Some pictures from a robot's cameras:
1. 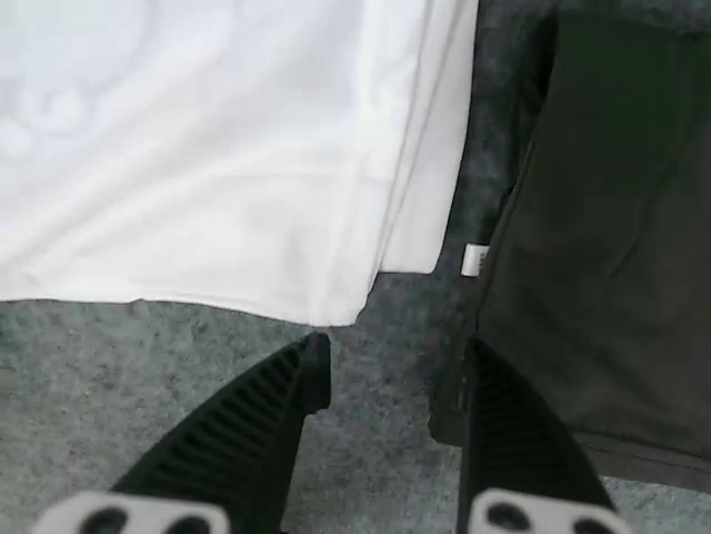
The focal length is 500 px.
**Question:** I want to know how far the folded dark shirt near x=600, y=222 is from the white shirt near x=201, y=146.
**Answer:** 14.5 centimetres

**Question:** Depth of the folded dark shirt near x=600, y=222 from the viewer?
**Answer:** 17.3 centimetres

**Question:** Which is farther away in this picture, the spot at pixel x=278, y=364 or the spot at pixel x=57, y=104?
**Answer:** the spot at pixel x=57, y=104

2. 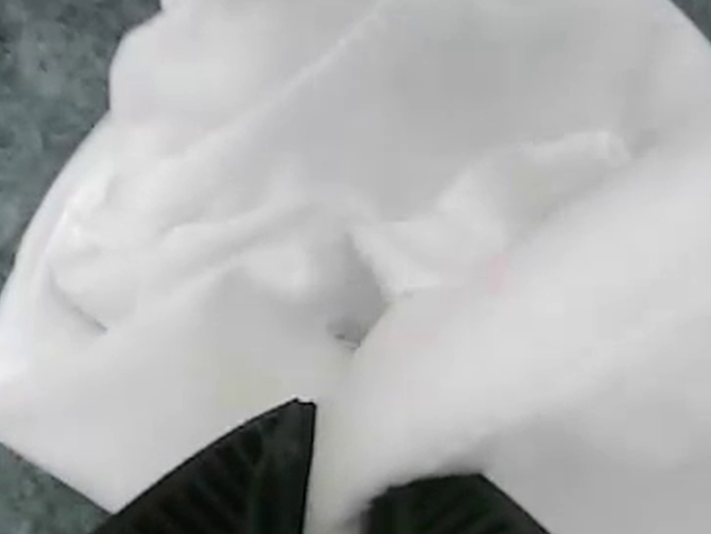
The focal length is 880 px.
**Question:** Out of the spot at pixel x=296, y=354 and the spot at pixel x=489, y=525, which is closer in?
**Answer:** the spot at pixel x=489, y=525

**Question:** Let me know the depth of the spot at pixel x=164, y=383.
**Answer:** 13.6 centimetres

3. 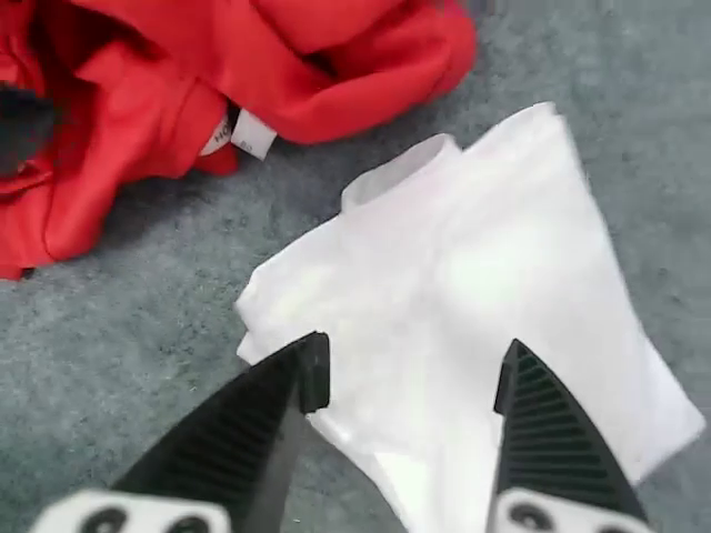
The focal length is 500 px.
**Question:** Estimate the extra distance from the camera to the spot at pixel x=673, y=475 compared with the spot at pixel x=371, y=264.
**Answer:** 3.7 centimetres

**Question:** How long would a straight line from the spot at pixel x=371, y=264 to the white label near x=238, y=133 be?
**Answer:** 7.0 centimetres

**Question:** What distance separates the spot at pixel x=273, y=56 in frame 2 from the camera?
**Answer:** 13.3 centimetres

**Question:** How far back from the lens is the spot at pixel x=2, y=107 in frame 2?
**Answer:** 15.1 centimetres

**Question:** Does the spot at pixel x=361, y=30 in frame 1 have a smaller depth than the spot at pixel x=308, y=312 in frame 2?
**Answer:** no

